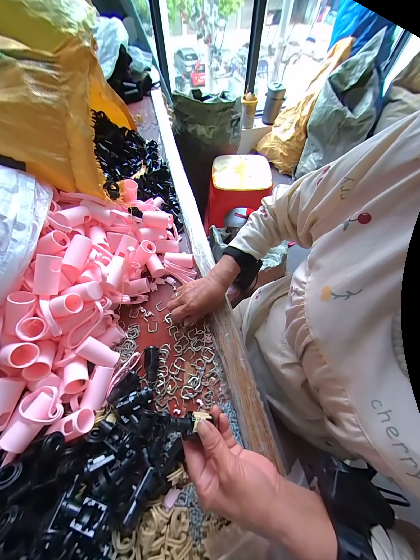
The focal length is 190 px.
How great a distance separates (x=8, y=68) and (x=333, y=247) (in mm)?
563

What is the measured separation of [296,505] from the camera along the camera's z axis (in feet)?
0.610

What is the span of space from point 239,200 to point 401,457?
3.045 ft

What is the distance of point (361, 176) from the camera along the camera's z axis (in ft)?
0.650

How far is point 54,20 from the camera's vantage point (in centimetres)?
62.0

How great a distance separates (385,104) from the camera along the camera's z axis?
4.252ft

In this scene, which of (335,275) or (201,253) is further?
(201,253)

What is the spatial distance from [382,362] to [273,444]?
204mm

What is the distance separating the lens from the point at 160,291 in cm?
42.7

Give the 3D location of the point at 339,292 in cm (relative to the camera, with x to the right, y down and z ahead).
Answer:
(13.0, 1.3, 19.6)

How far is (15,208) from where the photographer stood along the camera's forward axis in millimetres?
296

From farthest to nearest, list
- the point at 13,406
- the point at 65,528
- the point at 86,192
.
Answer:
the point at 86,192 → the point at 13,406 → the point at 65,528

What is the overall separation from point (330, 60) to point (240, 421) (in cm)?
181.5

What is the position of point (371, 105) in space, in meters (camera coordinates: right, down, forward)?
(0.907, -0.980, 1.095)

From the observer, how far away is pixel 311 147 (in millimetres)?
1297

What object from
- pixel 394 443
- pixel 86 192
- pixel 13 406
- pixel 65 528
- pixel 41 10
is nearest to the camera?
pixel 394 443

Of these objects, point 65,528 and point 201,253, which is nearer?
point 65,528

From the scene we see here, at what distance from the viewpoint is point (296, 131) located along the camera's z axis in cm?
134.6

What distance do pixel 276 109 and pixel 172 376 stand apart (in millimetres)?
1863

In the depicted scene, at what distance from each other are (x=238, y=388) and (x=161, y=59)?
6.384ft

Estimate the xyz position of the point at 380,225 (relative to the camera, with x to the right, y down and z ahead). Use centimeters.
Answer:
(15.8, -5.1, 18.1)

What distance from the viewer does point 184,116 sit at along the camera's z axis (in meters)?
0.923

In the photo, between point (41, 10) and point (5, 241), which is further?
point (41, 10)
